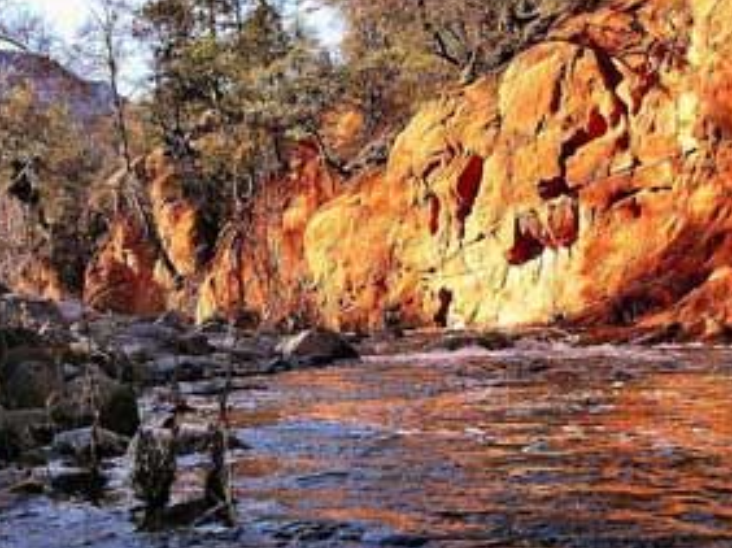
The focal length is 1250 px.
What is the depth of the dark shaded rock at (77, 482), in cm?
804.7
